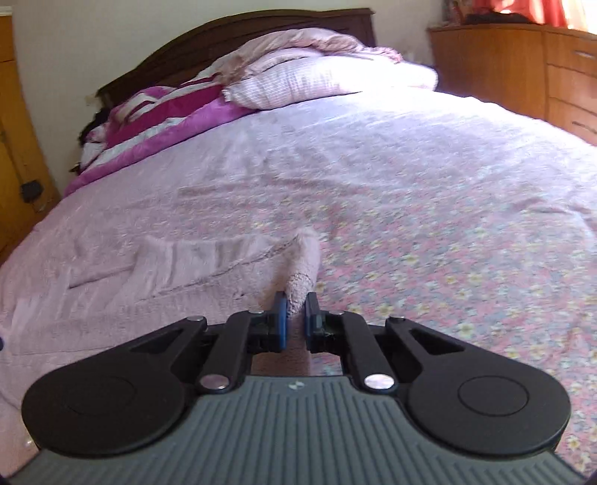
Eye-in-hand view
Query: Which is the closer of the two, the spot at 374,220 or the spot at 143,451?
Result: the spot at 143,451
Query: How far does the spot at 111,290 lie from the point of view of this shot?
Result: roughly 24.3 cm
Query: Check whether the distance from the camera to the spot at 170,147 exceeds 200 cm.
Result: no
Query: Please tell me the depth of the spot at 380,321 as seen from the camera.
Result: roughly 16.0 cm
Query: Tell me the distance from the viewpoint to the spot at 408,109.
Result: roughly 64.4 cm
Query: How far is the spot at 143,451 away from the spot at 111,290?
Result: roughly 26.8 cm
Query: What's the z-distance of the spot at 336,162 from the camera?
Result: roughly 39.8 cm
